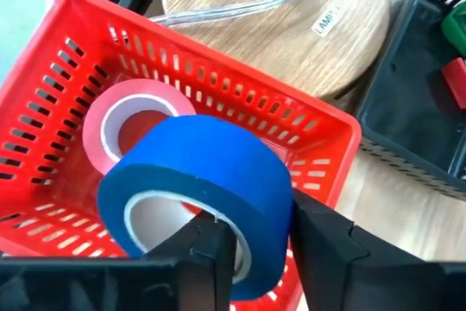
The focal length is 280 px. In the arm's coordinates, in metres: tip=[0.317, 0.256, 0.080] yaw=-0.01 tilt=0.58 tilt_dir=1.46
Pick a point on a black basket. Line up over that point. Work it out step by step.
Black basket: at (447, 147)
Spot straight below the gripper: (265, 206)
Error right in the picture: about 0.142 m
Error up in the picture: about 0.045 m
Picture right, in the arm's axes = (cos(yaw), sin(yaw)) = (cos(-0.01), sin(-0.01)) = (1.000, -0.010)
Picture up, in the arm's axes = (-sin(yaw), cos(yaw)) = (0.010, 1.000)
Move = error right * picture right + error up * picture up = 0.142 * (1.000, -0.010) + 0.045 * (0.010, 1.000) = (0.142, 0.044) m
Target = tip + move = (0.317, 0.256) + (0.142, 0.044) = (0.459, 0.300) m
Distance to move = sqrt(0.142^2 + 0.044^2) = 0.149 m
Lined up already (within 0.02 m)? 0.149 >= 0.02, so no
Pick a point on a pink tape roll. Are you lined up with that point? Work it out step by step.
Pink tape roll: at (142, 96)
Spot straight below the gripper: (265, 206)
Error right in the picture: about -0.061 m
Error up in the picture: about 0.062 m
Picture right, in the arm's axes = (cos(yaw), sin(yaw)) = (cos(-0.01), sin(-0.01)) = (1.000, -0.010)
Picture up, in the arm's axes = (-sin(yaw), cos(yaw)) = (0.010, 1.000)
Move = error right * picture right + error up * picture up = -0.061 * (1.000, -0.010) + 0.062 * (0.010, 1.000) = (-0.060, 0.063) m
Target = tip + move = (0.317, 0.256) + (-0.060, 0.063) = (0.257, 0.319) m
Distance to move = sqrt((-0.060)^2 + 0.063^2) = 0.087 m
Lined up (within 0.02 m)? 0.087 >= 0.02, so no
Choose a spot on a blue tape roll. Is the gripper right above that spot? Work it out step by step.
Blue tape roll: at (199, 162)
Spot straight below the gripper: (265, 206)
Error right in the picture: about -0.022 m
Error up in the picture: about 0.010 m
Picture right, in the arm's axes = (cos(yaw), sin(yaw)) = (cos(-0.01), sin(-0.01)) = (1.000, -0.010)
Picture up, in the arm's axes = (-sin(yaw), cos(yaw)) = (0.010, 1.000)
Move = error right * picture right + error up * picture up = -0.022 * (1.000, -0.010) + 0.010 * (0.010, 1.000) = (-0.022, 0.010) m
Target = tip + move = (0.317, 0.256) + (-0.022, 0.010) = (0.295, 0.266) m
Distance to move = sqrt((-0.022)^2 + 0.010^2) = 0.024 m
Lined up (within 0.02 m)? 0.024 >= 0.02, so no
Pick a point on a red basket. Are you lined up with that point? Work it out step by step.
Red basket: at (31, 180)
Spot straight below the gripper: (265, 206)
Error right in the picture: about -0.118 m
Error up in the picture: about 0.016 m
Picture right, in the arm's axes = (cos(yaw), sin(yaw)) = (cos(-0.01), sin(-0.01)) = (1.000, -0.010)
Picture up, in the arm's axes = (-sin(yaw), cos(yaw)) = (0.010, 1.000)
Move = error right * picture right + error up * picture up = -0.118 * (1.000, -0.010) + 0.016 * (0.010, 1.000) = (-0.118, 0.017) m
Target = tip + move = (0.317, 0.256) + (-0.118, 0.017) = (0.199, 0.273) m
Distance to move = sqrt((-0.118)^2 + 0.017^2) = 0.119 m
Lined up (within 0.02 m)? 0.119 >= 0.02, so no
